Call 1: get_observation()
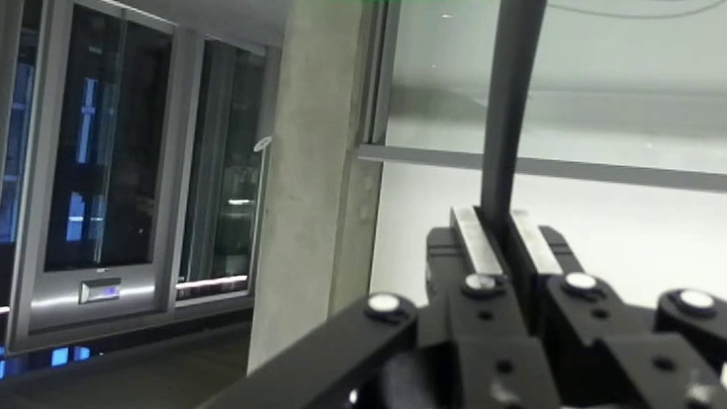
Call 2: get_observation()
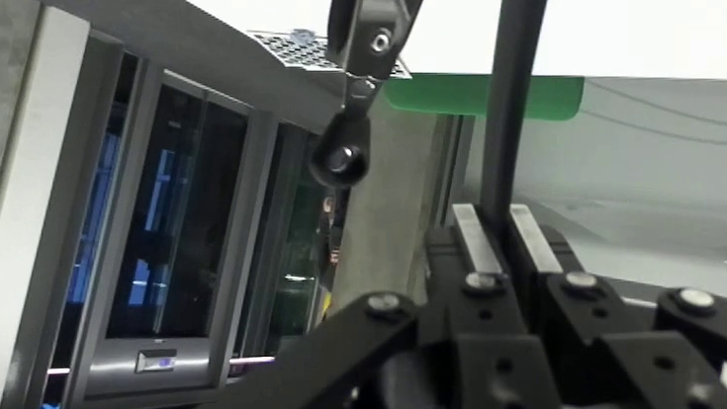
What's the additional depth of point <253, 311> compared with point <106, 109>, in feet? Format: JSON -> {"result_ft": 6.6}
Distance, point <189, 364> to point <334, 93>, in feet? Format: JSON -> {"result_ft": 9.2}
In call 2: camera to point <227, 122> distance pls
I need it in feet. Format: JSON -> {"result_ft": 20.3}
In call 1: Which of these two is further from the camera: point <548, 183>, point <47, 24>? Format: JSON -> {"result": "point <47, 24>"}
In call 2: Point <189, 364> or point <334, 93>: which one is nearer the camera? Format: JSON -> {"result": "point <334, 93>"}
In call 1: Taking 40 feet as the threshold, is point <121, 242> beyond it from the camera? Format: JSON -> {"result": false}
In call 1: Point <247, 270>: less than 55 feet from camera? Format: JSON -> {"result": true}
